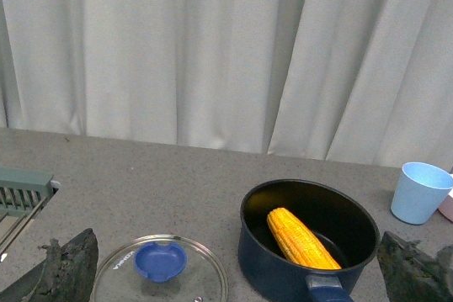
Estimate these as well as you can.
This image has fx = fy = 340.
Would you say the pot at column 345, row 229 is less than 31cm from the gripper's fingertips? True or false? False
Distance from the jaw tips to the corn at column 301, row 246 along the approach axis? 9.3in
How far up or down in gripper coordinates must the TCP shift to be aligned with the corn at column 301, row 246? Down by 8.2in
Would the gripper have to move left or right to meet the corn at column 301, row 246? Right
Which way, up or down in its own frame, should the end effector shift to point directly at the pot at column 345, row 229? Down
